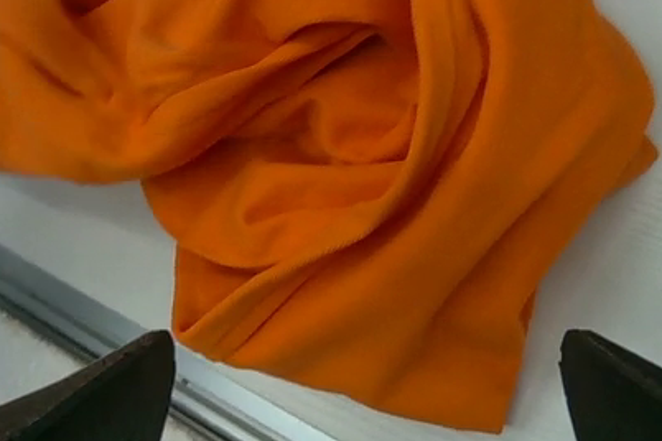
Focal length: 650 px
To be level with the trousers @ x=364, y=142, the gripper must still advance 0.19m.
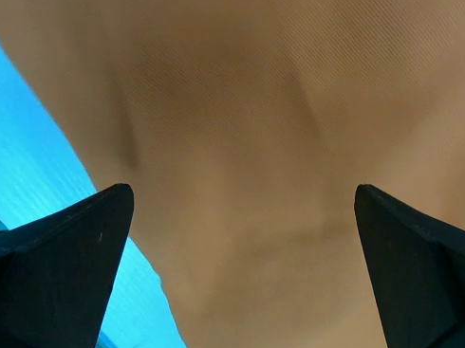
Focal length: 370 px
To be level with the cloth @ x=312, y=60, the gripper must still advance 0.06m.
